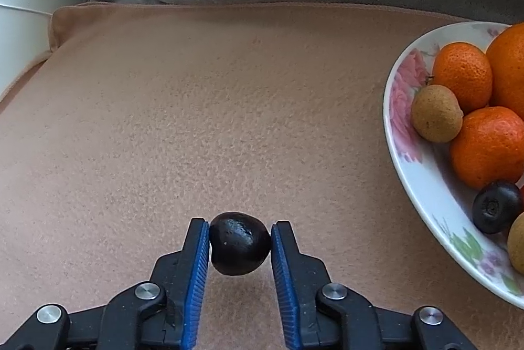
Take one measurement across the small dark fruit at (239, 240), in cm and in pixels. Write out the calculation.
Real span ≈ 2.5 cm
Endpoints: (237, 212), (243, 275)
Span in pixels = √((243 − 237)² + (275 − 212)²) = 63 px
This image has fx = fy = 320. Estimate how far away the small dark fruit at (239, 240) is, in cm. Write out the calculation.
Depth = focal length × real span ÷ span in pixels = 320 × 2.5 ÷ 63 = 12.7 cm
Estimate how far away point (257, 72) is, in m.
0.224
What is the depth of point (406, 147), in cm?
12.3
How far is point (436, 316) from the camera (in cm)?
6.3
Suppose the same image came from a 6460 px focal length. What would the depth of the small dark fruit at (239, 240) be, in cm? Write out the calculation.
Depth = focal length × real span ÷ span in pixels = 6460 × 2.5 ÷ 63 = 256.3 cm
